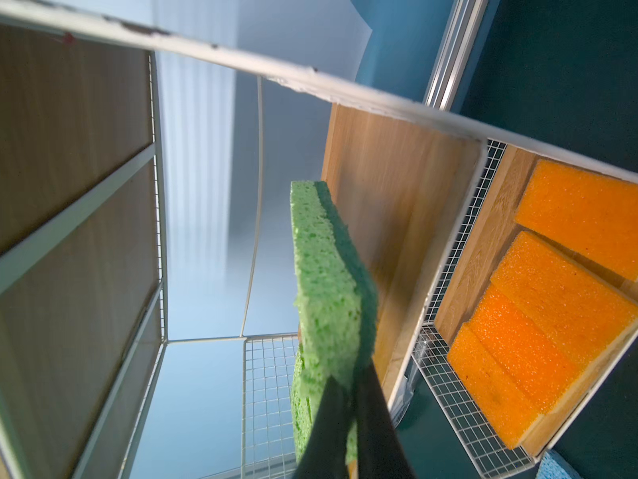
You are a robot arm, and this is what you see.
**Question:** how far past the spot at (38, 417) is the spot at (546, 76), depth-wise
**Answer:** 14.6 centimeters

**Question:** In this image, which is closer: the spot at (291, 70) or the spot at (429, 251)?
**Answer:** the spot at (291, 70)

**Question:** Any idea how far the spot at (123, 249) is from the spot at (546, 76)?
**Answer:** 45.1 centimeters

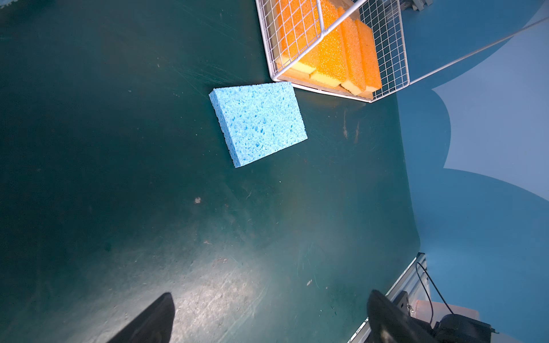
**Question:** how far past the spot at (135, 177) is the spot at (405, 53), depth-wise
**Answer:** 21.3 centimeters

**Question:** In this image, which is closer: the spot at (279, 109) or the spot at (199, 195)?
**Answer:** the spot at (199, 195)

**Question:** Any idea how far the spot at (405, 53) is from the spot at (135, 177)?
**Answer:** 47.8 centimeters

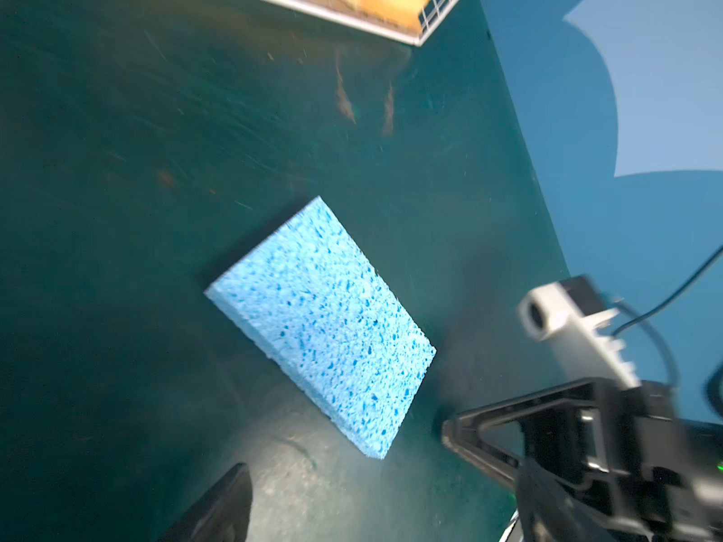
**Question:** how far past the spot at (351, 455) is the spot at (471, 519), depth-wise
**Answer:** 3.8 centimeters

**Question:** In this image, which is closer: the spot at (288, 17) or the spot at (335, 219)?
**Answer:** the spot at (335, 219)

**Question:** Any idea how far the spot at (351, 455) is from the spot at (615, 242)?
**Answer:** 44.7 centimeters

